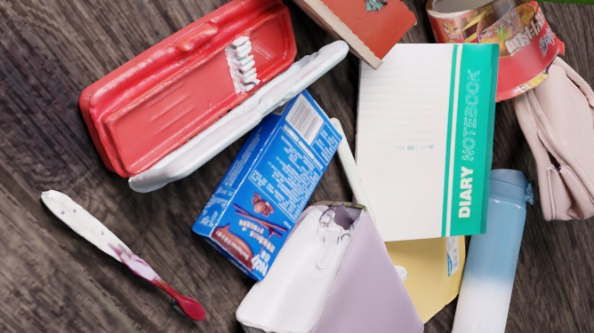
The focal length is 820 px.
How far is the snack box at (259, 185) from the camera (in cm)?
72.2
